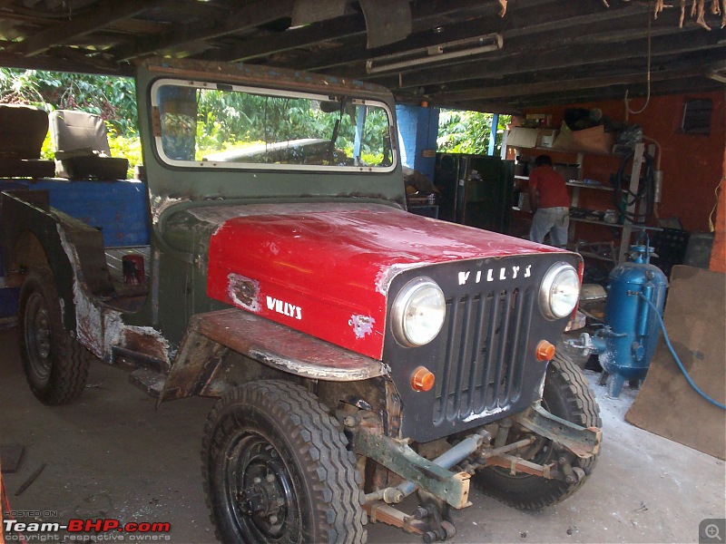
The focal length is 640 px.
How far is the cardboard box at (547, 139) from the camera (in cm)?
950.0
